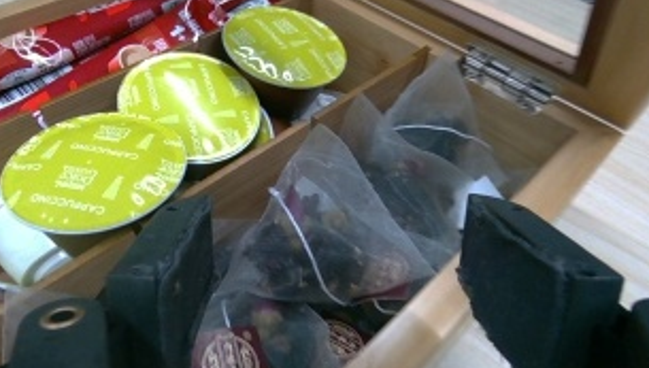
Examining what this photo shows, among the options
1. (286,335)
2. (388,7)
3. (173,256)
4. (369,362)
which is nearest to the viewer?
(173,256)

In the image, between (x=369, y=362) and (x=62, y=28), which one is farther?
(x=62, y=28)

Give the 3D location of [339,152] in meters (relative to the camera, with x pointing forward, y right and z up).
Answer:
(0.142, 0.004, 0.010)

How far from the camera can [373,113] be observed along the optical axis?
0.151 meters

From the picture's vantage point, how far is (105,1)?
0.725ft

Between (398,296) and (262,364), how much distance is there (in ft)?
0.140

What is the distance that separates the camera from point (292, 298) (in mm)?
136

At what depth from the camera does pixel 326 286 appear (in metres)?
0.133

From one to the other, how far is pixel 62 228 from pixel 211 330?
0.048 meters

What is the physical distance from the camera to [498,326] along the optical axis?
8.1 cm

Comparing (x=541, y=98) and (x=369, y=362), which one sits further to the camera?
(x=541, y=98)

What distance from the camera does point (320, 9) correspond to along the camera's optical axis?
22.8 centimetres

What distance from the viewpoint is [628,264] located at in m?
0.226

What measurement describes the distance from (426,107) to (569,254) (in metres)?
0.112

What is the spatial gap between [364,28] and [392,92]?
0.142ft

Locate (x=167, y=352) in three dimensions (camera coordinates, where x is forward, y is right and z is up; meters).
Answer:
(0.069, -0.024, -0.026)

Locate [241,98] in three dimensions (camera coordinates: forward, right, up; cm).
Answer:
(18.2, -3.3, 3.4)

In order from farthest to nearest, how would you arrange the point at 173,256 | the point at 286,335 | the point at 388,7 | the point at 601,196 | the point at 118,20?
the point at 601,196, the point at 388,7, the point at 118,20, the point at 286,335, the point at 173,256

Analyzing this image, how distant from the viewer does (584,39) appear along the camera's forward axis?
0.150 metres

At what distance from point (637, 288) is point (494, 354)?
81 millimetres

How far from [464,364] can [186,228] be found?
14.6cm

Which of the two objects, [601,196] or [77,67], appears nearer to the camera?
[77,67]

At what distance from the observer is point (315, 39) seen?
20.2 centimetres
